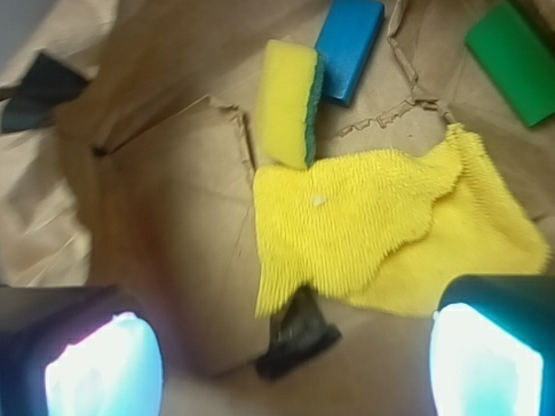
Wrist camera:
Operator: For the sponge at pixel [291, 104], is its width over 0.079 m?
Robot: No
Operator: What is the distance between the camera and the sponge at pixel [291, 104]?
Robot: 0.192 m
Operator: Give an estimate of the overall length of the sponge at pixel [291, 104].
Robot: 0.063 m
